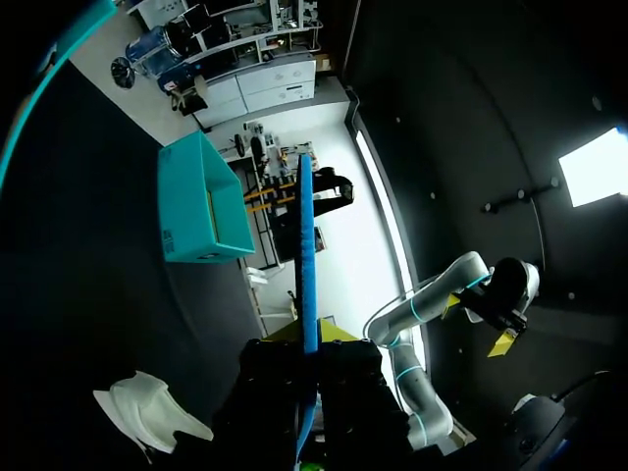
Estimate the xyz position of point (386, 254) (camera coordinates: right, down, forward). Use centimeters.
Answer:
(126.0, 24.0, 339.0)

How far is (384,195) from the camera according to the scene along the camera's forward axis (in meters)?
3.101

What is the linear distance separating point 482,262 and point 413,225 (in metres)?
2.895

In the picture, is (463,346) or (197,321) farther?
(463,346)

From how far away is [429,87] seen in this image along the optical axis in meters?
1.929

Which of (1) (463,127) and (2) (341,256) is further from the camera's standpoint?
(2) (341,256)

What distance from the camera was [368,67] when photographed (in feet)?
8.416

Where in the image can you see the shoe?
(150, 417)

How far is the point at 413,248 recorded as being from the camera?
9.856 feet

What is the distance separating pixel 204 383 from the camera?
34.5 cm

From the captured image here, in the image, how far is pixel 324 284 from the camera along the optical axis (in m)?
3.231

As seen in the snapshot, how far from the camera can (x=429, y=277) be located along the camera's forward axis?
2965 millimetres

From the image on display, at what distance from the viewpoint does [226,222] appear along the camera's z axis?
0.751 metres

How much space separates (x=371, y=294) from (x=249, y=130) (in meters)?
3.395

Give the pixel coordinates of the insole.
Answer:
(307, 244)

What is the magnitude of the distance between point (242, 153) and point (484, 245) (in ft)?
10.917

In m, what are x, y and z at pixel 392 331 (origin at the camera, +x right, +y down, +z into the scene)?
(0.271, 0.308, 0.622)

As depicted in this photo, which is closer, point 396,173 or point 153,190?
point 153,190

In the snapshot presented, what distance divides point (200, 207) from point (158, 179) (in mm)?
165
